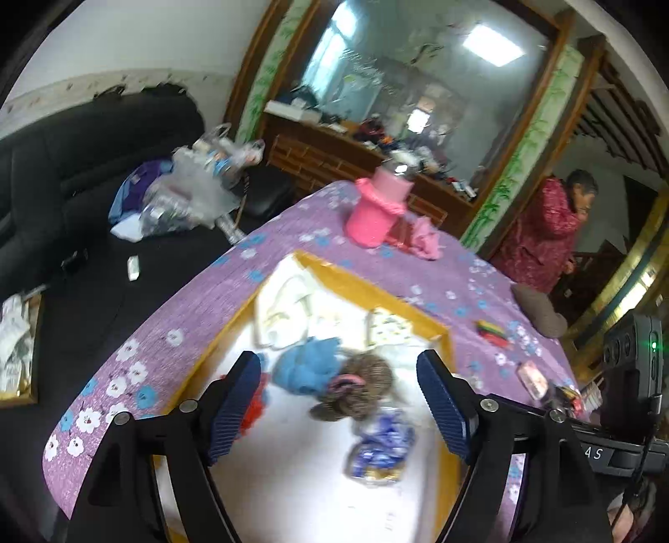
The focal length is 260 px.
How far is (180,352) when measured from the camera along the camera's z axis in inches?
7.51

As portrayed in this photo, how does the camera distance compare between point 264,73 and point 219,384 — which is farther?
point 264,73

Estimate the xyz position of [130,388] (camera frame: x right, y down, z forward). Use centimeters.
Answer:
(-16.5, 8.1, 14.5)

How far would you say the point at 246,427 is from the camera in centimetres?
17.0

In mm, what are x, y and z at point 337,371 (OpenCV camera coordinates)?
(0, 72, 213)

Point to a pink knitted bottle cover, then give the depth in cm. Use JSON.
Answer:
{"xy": [379, 211], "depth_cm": 42.8}

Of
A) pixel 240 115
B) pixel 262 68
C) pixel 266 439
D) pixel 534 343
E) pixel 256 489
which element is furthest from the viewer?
pixel 240 115

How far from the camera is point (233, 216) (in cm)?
90.9

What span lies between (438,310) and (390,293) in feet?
0.31

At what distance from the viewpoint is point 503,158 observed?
38.78 inches

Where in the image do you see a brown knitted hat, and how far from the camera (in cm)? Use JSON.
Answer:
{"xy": [362, 386], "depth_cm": 20.4}

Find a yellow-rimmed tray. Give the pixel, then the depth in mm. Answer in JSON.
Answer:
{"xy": [368, 288], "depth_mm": 318}

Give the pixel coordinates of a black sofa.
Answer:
[84, 176]

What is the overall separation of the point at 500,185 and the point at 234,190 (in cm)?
135.7

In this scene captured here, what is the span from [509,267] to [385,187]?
1050 millimetres

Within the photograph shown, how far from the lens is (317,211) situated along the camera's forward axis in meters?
0.49

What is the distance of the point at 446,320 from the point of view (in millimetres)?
399

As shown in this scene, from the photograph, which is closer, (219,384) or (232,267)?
(219,384)

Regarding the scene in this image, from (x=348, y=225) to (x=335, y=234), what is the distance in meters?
0.04

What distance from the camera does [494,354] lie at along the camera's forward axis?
1.255ft

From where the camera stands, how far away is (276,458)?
16.4cm
